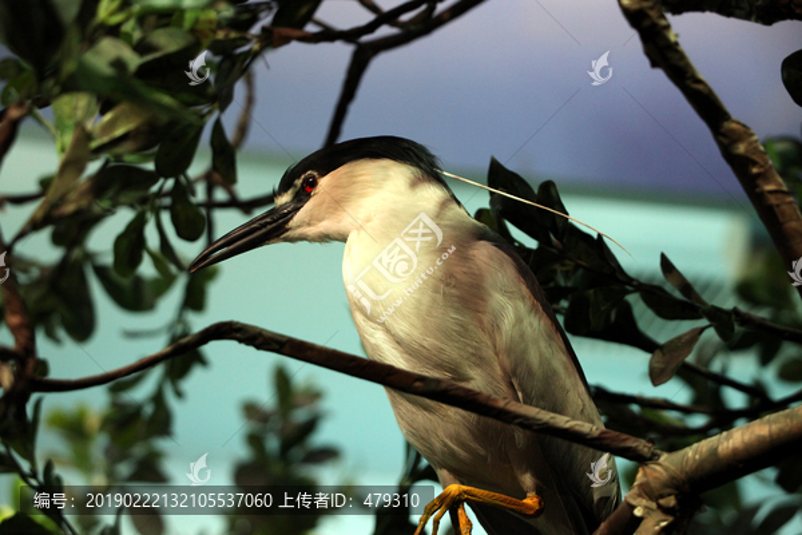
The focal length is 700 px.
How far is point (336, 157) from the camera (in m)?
0.661
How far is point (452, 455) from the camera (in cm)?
63.6
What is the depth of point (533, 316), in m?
0.629
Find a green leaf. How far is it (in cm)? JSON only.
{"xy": [123, 83], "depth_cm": 39.3}
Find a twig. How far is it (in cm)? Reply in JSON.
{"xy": [378, 375], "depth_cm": 44.4}
